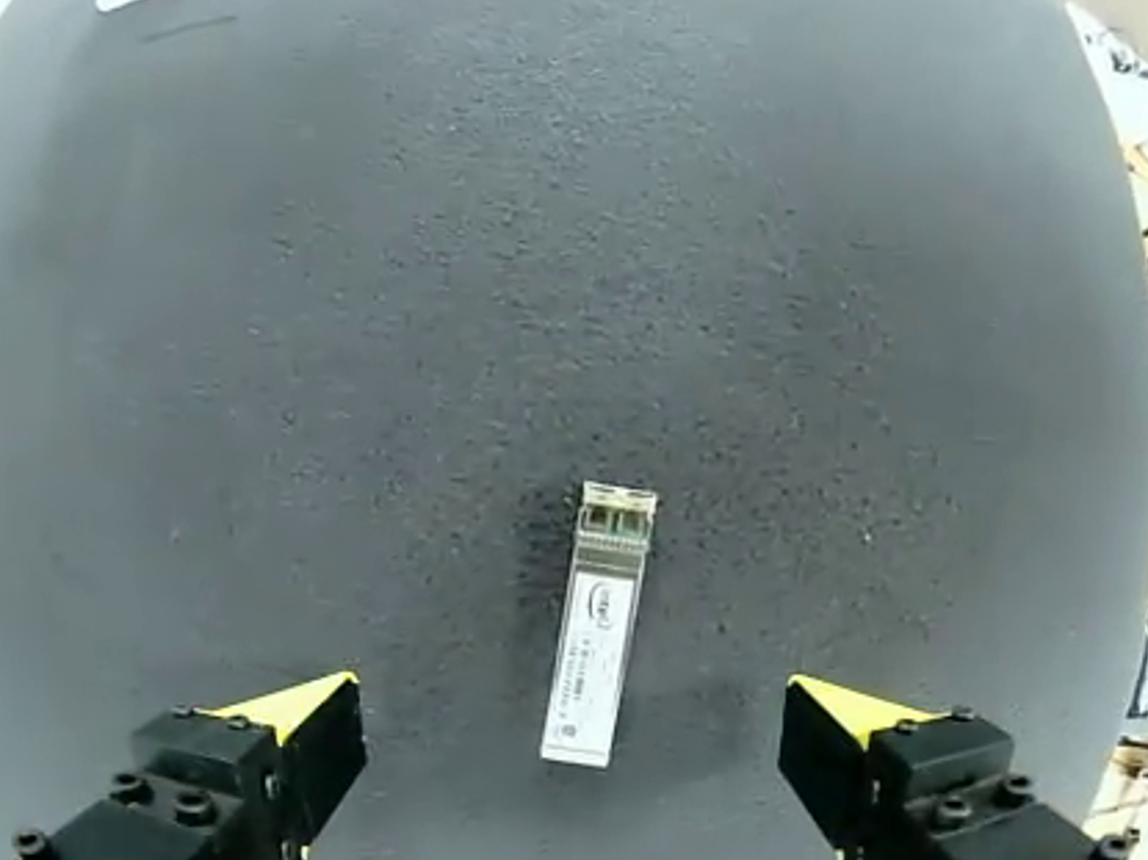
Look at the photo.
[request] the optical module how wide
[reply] 14 millimeters
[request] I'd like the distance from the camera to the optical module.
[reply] 108 millimeters
